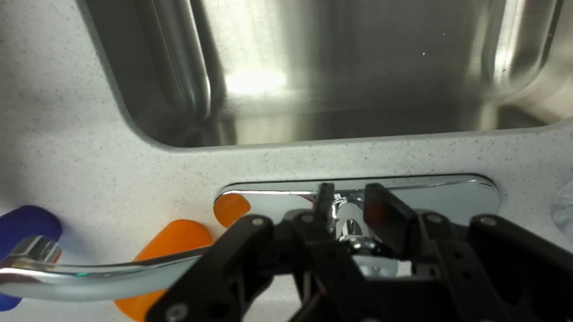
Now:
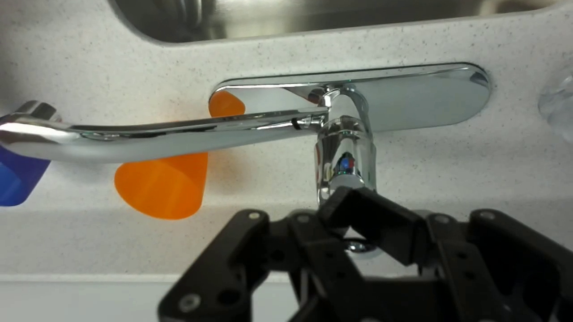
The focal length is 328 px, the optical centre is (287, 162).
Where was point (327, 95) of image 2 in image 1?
[333, 204]
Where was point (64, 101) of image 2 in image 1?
[69, 198]
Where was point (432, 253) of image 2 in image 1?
on the gripper
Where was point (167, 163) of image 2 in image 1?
hidden
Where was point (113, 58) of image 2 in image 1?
[122, 162]
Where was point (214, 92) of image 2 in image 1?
[219, 194]
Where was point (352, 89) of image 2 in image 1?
[359, 198]
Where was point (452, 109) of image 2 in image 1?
[463, 217]
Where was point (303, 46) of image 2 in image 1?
[309, 155]
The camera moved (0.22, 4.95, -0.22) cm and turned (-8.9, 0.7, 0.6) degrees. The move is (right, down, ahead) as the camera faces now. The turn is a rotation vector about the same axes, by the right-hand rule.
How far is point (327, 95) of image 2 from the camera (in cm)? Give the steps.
In image 1: (333, 204)
Lens distortion: small
Without the rotation = (333, 204) rotated by (8.9, -0.7, -0.6) degrees = (329, 152)
Parallax in y = 152 - 95 = 57 px
Pixels from centre = 152 - 162 = -10 px
Depth = (focal length · move down - pixels from centre · move ahead) / parallax = (328 · 4.95 - (-10) · (-0.22)) / 57 = (1623.6 - 2.2) / 57 = 1621.4 / 57 = 28.4 cm
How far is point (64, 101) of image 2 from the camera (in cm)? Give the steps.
In image 1: (69, 198)
Lens distortion: small
Without the rotation = (69, 198) rotated by (8.9, -0.7, -0.6) degrees = (65, 149)
Parallax in y = 149 - 101 = 48 px
Pixels from centre = 149 - 162 = -13 px
Depth = (focal length · move down - pixels from centre · move ahead) / parallax = (328 · 4.95 - (-13) · (-0.22)) / 48 = (1623.6 - 2.86) / 48 = 1620.74 / 48 = 33.8 cm
